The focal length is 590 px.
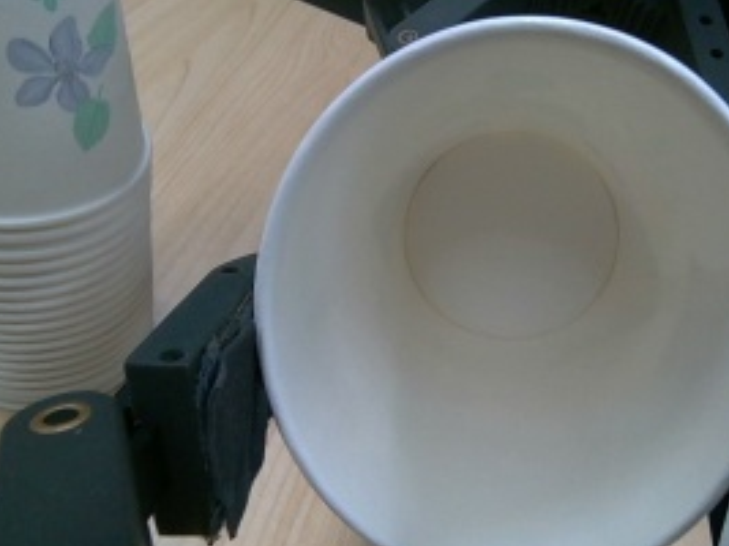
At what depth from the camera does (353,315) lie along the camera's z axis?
3.99 inches

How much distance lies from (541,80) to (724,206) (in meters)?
0.031

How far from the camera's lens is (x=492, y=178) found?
115mm

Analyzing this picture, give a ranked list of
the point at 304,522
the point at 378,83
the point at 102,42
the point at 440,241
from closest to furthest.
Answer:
the point at 378,83, the point at 440,241, the point at 102,42, the point at 304,522

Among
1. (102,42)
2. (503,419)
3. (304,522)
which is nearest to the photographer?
(503,419)

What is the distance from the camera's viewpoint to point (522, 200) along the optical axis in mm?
117

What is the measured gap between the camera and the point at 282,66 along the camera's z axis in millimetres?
434

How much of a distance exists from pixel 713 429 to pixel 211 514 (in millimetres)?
69

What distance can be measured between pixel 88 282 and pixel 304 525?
0.372 ft

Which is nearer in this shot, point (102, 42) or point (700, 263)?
point (700, 263)

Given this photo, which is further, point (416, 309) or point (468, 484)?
point (416, 309)

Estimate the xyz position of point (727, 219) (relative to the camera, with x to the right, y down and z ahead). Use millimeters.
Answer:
(51, -8, 79)

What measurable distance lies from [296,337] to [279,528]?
0.156m

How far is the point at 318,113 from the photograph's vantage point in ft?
1.330

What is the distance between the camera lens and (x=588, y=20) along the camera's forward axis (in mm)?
162

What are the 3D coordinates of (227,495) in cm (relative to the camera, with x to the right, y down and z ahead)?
(-1.8, 2.9, 7.9)

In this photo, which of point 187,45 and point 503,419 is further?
point 187,45

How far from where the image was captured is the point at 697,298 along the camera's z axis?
88mm

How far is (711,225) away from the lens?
8.3 cm

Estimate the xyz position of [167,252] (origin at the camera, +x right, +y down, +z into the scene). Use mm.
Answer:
(-93, -10, 294)

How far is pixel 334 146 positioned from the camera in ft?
0.265

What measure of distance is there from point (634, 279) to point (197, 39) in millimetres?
399

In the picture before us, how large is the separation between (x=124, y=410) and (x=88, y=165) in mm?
116
